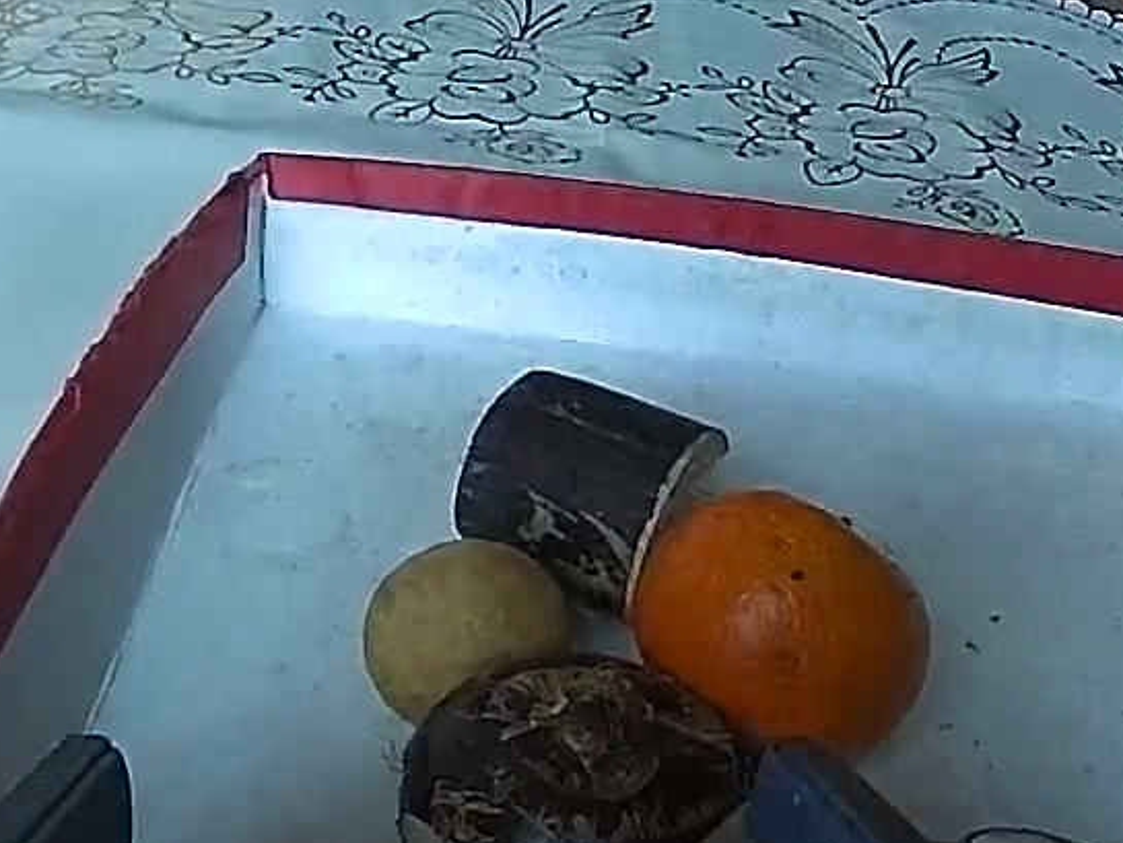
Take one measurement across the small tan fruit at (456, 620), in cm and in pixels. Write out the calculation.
Real span ≈ 3.0 cm
Opposite edges: (362, 663), (552, 577)
Span in pixels = √((552 − 362)² + (663 − 577)²) = 209 px
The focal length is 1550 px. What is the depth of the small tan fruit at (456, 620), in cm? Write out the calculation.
Distance from the camera = focal length × real span ÷ span in pixels = 1550 × 3.0 ÷ 209 = 22.2 cm
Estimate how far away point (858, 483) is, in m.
0.285
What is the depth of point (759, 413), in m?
0.300
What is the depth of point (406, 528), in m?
0.265
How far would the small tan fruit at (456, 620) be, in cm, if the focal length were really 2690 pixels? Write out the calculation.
Distance from the camera = focal length × real span ÷ span in pixels = 2690 × 3.0 ÷ 209 = 38.6 cm
